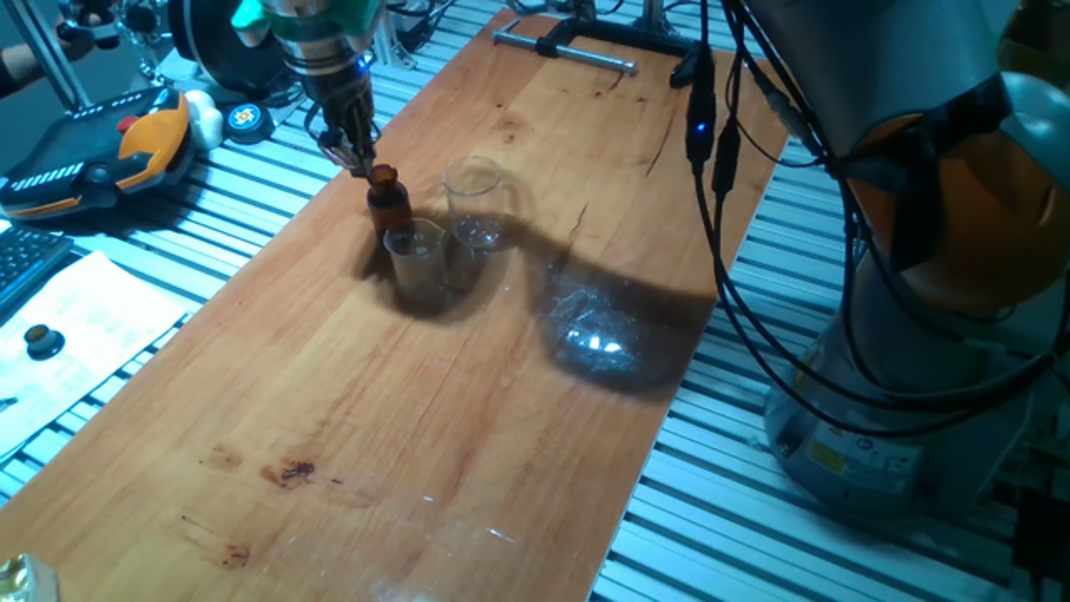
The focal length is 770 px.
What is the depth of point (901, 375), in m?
0.642
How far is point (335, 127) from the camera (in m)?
0.864
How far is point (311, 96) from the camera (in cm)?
84.5
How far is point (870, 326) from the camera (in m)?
0.663
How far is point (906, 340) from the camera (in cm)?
64.5
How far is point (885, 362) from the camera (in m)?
0.649
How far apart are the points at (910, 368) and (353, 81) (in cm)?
62.0
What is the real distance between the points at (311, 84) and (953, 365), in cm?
67.9
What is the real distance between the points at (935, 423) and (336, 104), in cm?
67.0
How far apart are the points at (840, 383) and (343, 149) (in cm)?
57.9
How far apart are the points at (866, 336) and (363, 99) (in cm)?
60.2
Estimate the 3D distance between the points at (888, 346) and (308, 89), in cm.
63.7
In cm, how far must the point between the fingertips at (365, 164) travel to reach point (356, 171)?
3.5
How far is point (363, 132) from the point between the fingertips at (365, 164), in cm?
4.1
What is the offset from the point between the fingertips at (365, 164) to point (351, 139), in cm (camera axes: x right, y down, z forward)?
0.0, -1.7, -7.0
